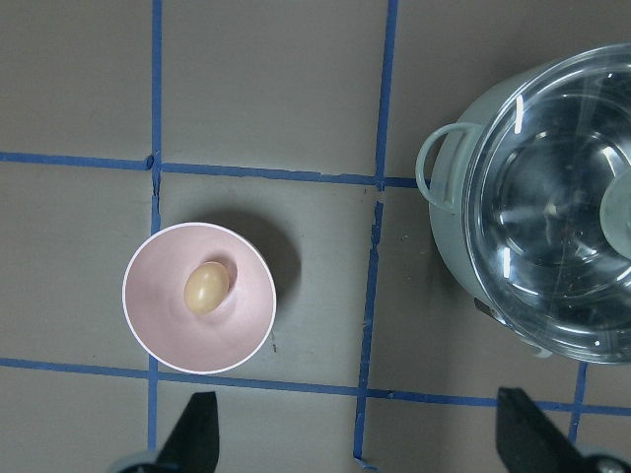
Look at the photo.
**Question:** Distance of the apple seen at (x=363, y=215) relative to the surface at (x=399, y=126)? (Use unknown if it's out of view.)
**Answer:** unknown

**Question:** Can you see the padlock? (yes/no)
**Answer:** No.

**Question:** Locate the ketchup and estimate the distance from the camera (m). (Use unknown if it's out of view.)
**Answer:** unknown

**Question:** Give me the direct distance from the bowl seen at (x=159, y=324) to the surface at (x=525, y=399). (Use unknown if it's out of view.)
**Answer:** 0.408 meters.

